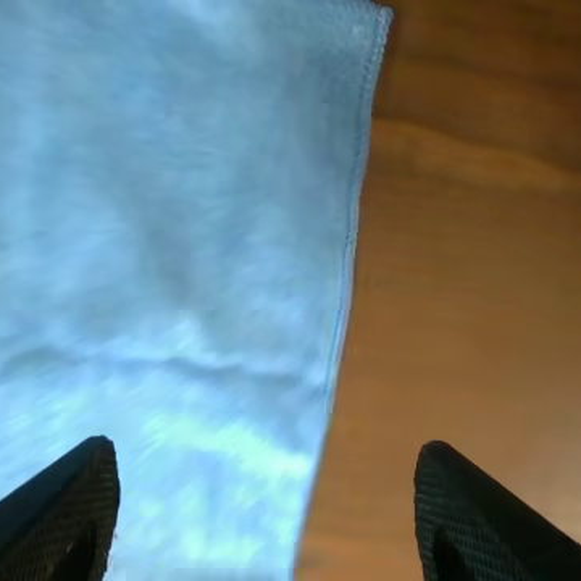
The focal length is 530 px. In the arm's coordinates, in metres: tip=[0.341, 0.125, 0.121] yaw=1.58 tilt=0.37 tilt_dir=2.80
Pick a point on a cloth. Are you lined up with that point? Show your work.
Cloth: pixel (58, 170)
Going straight down, the gripper lands at: (222, 344)
Error right in the picture: about -0.067 m
Error up in the picture: about 0.074 m
Picture right, in the arm's axes = (cos(yaw), sin(yaw)) = (cos(1.58), sin(1.58)) = (-0.009, 1.000)
Picture up, in the arm's axes = (-sin(yaw), cos(yaw)) = (-1.000, -0.009)
Move = error right * picture right + error up * picture up = -0.067 * (-0.009, 1.000) + 0.074 * (-1.000, -0.009) = (-0.073, -0.068) m
New position = tip + move = (0.341, 0.125) + (-0.073, -0.068) = (0.268, 0.057) m
Distance to move = sqrt((-0.073)^2 + (-0.068)^2) = 0.100 m
Lined up (within 0.02 m)? 0.100 >= 0.02, so no
